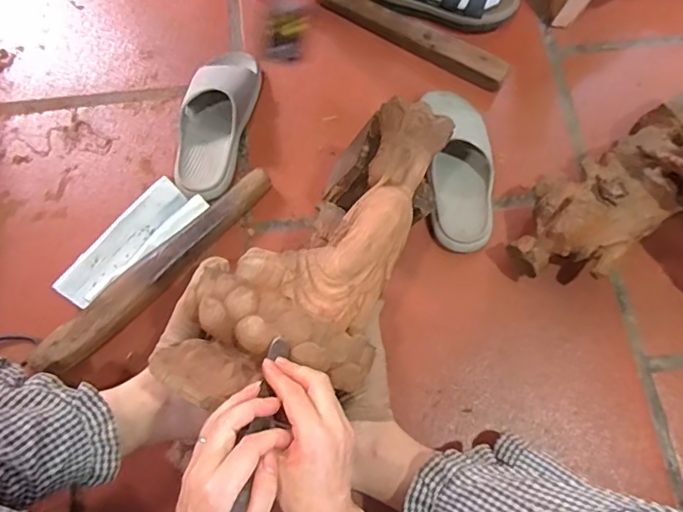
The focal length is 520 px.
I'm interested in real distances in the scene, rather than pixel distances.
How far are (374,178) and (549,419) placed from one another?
15.32 inches

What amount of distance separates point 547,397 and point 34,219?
0.762 m

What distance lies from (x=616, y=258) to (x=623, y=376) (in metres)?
0.161

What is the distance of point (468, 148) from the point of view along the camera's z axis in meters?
0.767

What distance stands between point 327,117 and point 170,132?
0.246 metres

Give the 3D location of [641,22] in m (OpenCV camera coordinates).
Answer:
(0.508, -0.395, 0.886)

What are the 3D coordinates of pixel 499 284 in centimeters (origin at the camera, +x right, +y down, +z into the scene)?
(22.4, 4.1, 73.1)

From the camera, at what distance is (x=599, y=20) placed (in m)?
0.884

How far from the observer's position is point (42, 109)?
2.720 feet

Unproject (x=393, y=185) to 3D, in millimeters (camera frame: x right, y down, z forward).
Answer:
(58, -78, 578)

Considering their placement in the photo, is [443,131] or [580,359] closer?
[443,131]

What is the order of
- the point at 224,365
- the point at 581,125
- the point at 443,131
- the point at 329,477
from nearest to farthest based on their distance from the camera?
the point at 329,477
the point at 224,365
the point at 443,131
the point at 581,125

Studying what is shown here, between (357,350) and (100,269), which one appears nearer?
(357,350)

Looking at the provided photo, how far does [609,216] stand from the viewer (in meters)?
0.674

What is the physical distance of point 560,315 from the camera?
712 mm

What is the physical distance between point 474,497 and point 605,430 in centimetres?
24.2

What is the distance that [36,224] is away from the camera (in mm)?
754

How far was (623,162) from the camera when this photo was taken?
2.291 feet

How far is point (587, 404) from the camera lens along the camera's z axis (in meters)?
0.674

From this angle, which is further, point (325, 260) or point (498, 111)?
point (498, 111)

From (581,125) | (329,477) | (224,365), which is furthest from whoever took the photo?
(581,125)

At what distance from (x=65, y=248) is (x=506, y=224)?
2.085ft

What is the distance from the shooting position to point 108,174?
79.0cm
